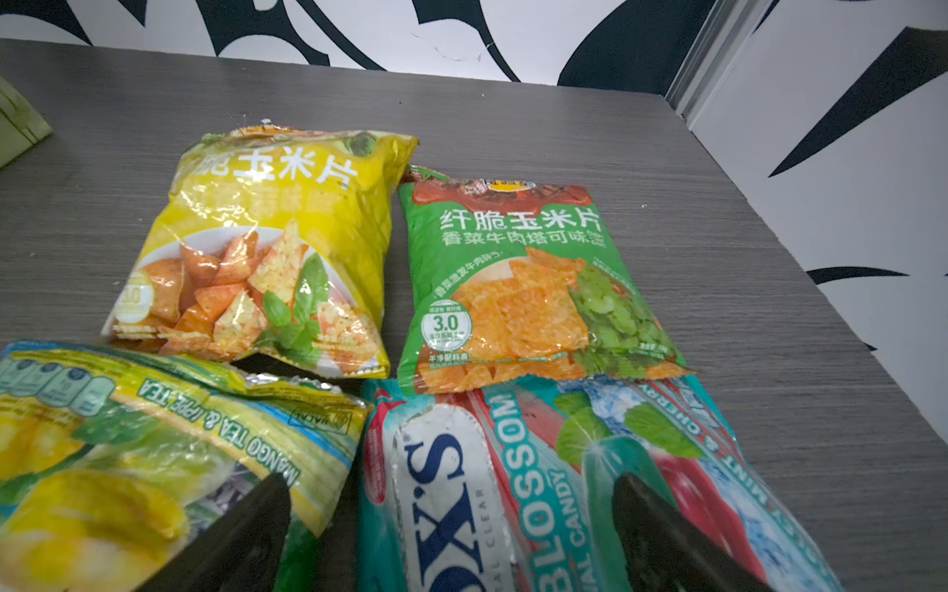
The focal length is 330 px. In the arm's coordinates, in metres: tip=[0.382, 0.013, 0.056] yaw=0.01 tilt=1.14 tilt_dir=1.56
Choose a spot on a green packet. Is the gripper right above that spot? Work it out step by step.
Green packet: pixel (524, 277)
Going straight down, the gripper lands at: (448, 498)
Offset right in the picture ≈ 0.033 m
Offset up in the picture ≈ 0.080 m
Picture right, in the arm's axes = (cos(yaw), sin(yaw)) = (cos(0.01), sin(0.01)) = (1.000, 0.010)
Picture up, in the arm's axes = (-sin(yaw), cos(yaw)) = (-0.010, 1.000)
Move = offset right × picture right + offset up × picture up = 0.033 × (1.000, 0.010) + 0.080 × (-0.010, 1.000) = (0.032, 0.080) m
New position = tip + move = (0.382, 0.013) + (0.032, 0.080) = (0.414, 0.093) m
Distance to move = √(0.032² + 0.080²) = 0.086 m
Lined up (within 0.02 m)? 0.086 ≥ 0.02, so no
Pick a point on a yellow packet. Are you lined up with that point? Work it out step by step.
Yellow packet: pixel (267, 245)
Going straight down, the gripper lands at: (448, 498)
Offset right in the picture ≈ -0.081 m
Offset up in the picture ≈ 0.090 m
Picture right, in the arm's axes = (cos(yaw), sin(yaw)) = (cos(0.01), sin(0.01)) = (1.000, 0.010)
Picture up, in the arm's axes = (-sin(yaw), cos(yaw)) = (-0.010, 1.000)
Move = offset right × picture right + offset up × picture up = -0.081 × (1.000, 0.010) + 0.090 × (-0.010, 1.000) = (-0.082, 0.089) m
New position = tip + move = (0.382, 0.013) + (-0.082, 0.089) = (0.300, 0.102) m
Distance to move = √((-0.082)² + 0.089²) = 0.121 m
Lined up (within 0.02 m)? 0.121 ≥ 0.02, so no
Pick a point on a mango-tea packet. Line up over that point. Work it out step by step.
Mango-tea packet: pixel (129, 450)
Going straight down, the gripper lands at: (448, 498)
Offset right in the picture ≈ -0.106 m
Offset up in the picture ≈ 0.013 m
Picture right, in the arm's axes = (cos(yaw), sin(yaw)) = (cos(0.01), sin(0.01)) = (1.000, 0.010)
Picture up, in the arm's axes = (-sin(yaw), cos(yaw)) = (-0.010, 1.000)
Move = offset right × picture right + offset up × picture up = -0.106 × (1.000, 0.010) + 0.013 × (-0.010, 1.000) = (-0.106, 0.012) m
New position = tip + move = (0.382, 0.013) + (-0.106, 0.012) = (0.276, 0.025) m
Distance to move = √((-0.106)² + 0.012²) = 0.107 m
Lined up before moving (within 0.02 m)? 0.107 ≥ 0.02, so no
